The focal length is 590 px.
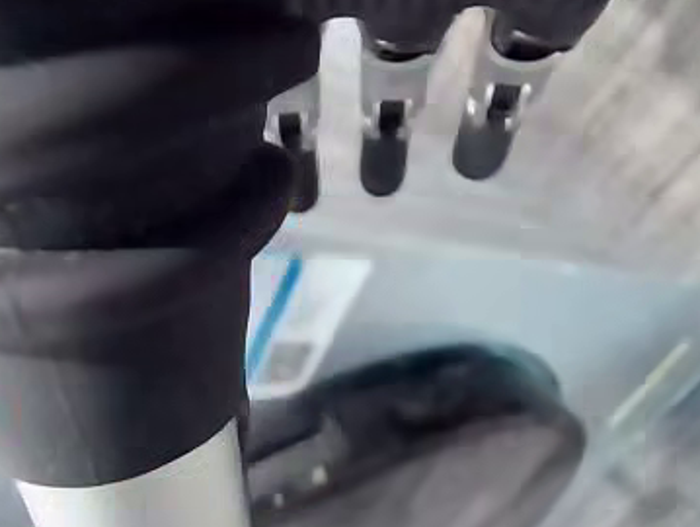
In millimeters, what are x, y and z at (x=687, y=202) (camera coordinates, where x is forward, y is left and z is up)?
(587, -324, 60)

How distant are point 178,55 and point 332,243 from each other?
0.154 metres

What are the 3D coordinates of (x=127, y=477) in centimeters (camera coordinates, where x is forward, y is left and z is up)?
(6.5, 2.5, -2.4)

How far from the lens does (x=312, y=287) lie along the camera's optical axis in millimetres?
207

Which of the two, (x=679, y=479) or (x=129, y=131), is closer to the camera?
(x=129, y=131)

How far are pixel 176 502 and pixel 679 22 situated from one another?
686 millimetres

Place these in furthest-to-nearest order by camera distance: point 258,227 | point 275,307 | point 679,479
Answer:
point 679,479 > point 275,307 > point 258,227

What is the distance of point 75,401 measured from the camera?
5.9 centimetres

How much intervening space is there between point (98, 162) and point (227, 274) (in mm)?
20

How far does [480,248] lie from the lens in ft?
0.851

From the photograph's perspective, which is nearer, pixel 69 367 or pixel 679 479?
pixel 69 367

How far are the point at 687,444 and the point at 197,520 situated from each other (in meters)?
0.630

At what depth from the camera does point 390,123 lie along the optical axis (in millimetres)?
154

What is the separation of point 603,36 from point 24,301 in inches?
28.14

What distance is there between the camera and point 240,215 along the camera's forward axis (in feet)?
0.213

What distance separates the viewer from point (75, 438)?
61mm

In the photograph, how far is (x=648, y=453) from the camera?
610 millimetres

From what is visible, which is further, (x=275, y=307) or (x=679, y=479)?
(x=679, y=479)

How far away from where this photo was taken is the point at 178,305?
0.197 feet

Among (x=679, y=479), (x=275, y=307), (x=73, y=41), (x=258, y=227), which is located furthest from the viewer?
(x=679, y=479)

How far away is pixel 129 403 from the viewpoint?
61 millimetres

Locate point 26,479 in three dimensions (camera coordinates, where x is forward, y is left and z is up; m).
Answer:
(0.064, 0.036, -0.024)
